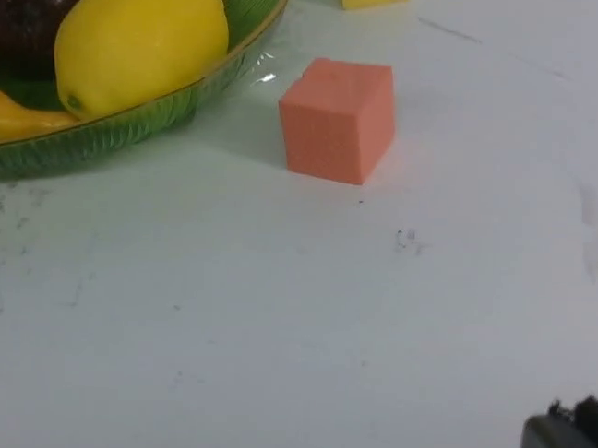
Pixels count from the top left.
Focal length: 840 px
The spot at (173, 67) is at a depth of 36.7 cm.
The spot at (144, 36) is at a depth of 36.0 cm.
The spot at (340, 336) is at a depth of 28.9 cm.
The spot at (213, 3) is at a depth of 39.2 cm.
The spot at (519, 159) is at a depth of 34.8 cm.
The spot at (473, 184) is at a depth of 34.0 cm.
